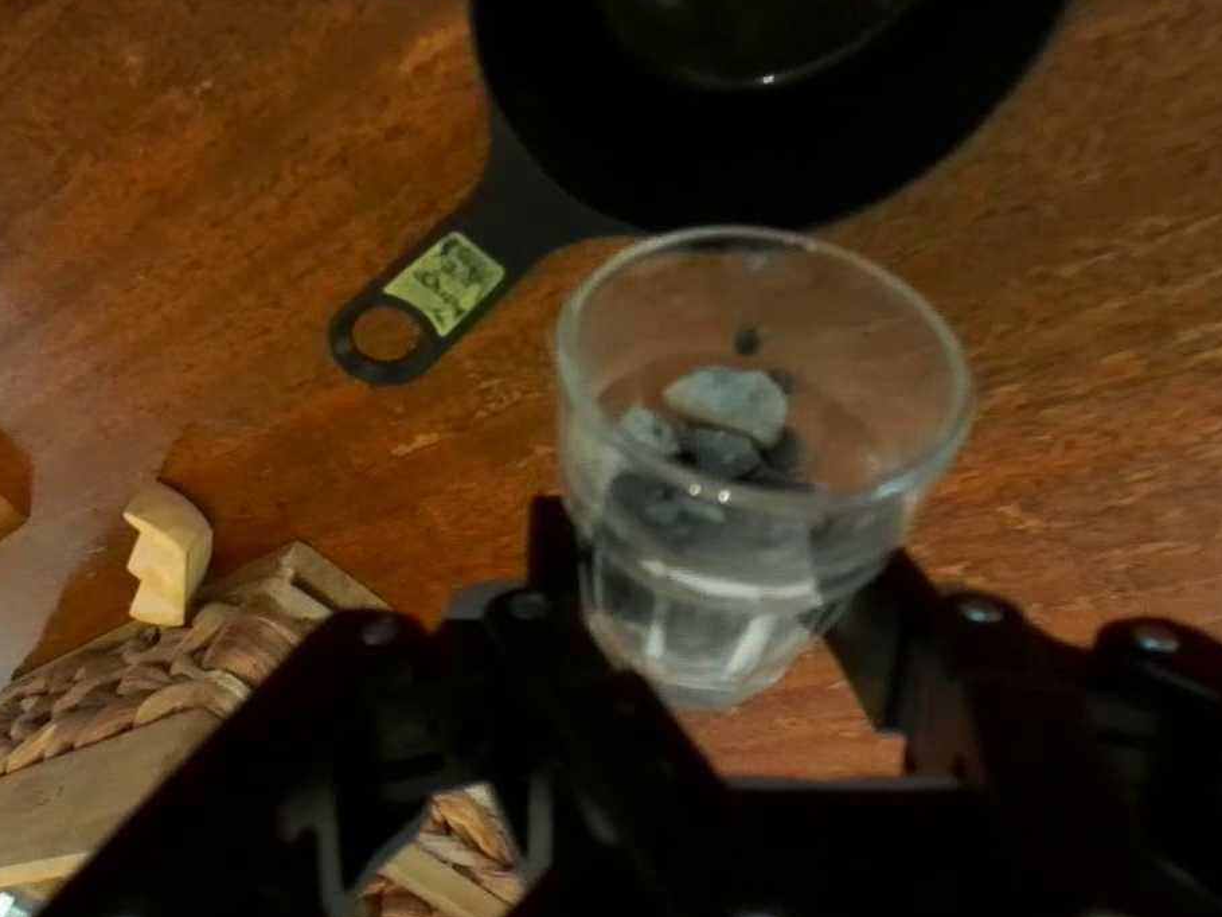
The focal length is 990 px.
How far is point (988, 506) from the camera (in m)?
0.259
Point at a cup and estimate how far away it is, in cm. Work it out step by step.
Pixel: (765, 381)
Edges: (563, 313), (880, 568)
Size in the image = sqrt((880 - 563)**2 + (568 - 313)**2) = 407 px
Real size ~ 5.6 cm
Depth = focal length * real size / size in the image = 990 * 5.6 / 407 = 13.6 cm
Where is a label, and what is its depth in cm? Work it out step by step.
Pixel: (448, 280)
Edges: (420, 256), (474, 310)
Size in the image = sqrt((474 - 420)**2 + (310 - 256)**2) = 76 px
Real size ~ 1.5 cm
Depth = focal length * real size / size in the image = 990 * 1.5 / 76 = 19.5 cm
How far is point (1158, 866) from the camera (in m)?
0.076
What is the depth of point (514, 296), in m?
0.249
